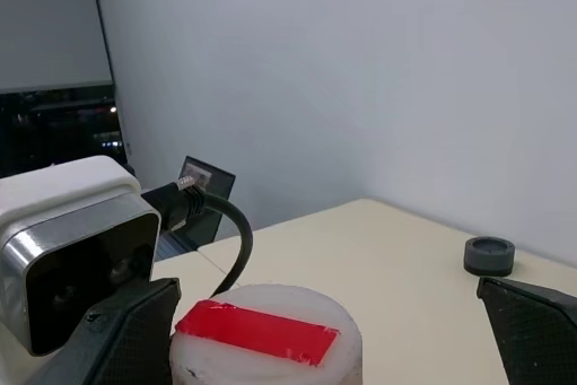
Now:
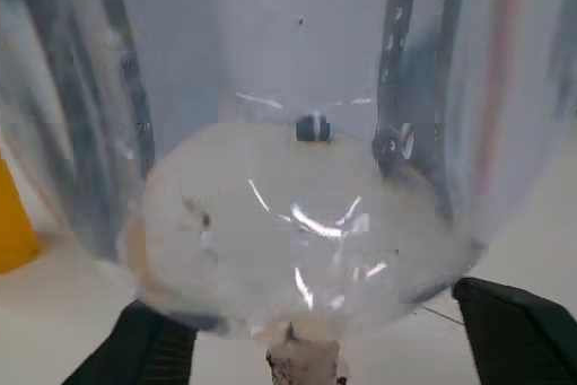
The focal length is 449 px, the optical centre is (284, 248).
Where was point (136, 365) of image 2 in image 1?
on the gripper
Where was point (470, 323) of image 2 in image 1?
on the gripper
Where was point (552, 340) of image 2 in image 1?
on the gripper
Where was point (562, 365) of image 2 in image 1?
on the gripper
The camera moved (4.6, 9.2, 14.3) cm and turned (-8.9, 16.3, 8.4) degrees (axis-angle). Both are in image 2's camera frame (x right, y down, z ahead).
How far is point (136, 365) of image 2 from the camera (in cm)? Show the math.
In image 1: it moves with the camera, so can't triangulate
Estimated depth ≈ 6.4 cm
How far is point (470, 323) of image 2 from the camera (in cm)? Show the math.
In image 1: it moves with the camera, so can't triangulate
Estimated depth ≈ 9.2 cm
